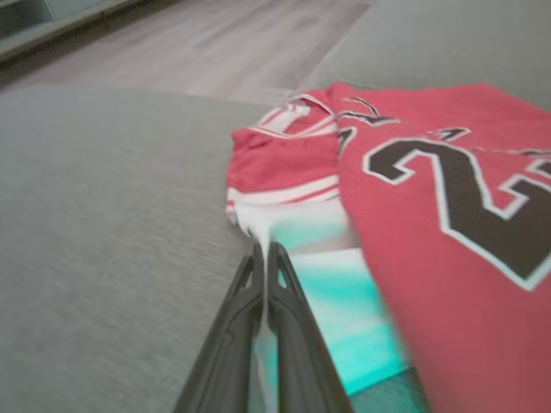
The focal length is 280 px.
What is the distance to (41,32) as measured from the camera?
1.492m

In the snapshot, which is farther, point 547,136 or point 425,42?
point 425,42

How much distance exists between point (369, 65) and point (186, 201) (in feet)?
1.077

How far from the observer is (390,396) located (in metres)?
0.085

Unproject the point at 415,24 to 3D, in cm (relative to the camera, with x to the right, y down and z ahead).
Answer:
(19.8, -25.8, 42.2)

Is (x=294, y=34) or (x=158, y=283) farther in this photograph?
(x=294, y=34)

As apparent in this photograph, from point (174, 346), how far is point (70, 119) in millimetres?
274

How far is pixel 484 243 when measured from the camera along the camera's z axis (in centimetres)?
9.7

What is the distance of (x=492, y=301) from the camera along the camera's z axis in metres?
0.086

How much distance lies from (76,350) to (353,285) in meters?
0.117

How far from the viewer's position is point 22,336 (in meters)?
0.114

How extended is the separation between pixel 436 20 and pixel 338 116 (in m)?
0.350

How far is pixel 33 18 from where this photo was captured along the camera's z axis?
1552mm

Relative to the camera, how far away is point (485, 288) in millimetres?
89

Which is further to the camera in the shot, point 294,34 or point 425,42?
point 294,34

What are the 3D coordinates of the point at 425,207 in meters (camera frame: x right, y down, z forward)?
(0.058, 0.001, 0.112)

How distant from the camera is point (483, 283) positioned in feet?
0.294

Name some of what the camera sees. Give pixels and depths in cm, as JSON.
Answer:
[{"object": "red numbered fabric jersey", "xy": [469, 189], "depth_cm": 11.2}]
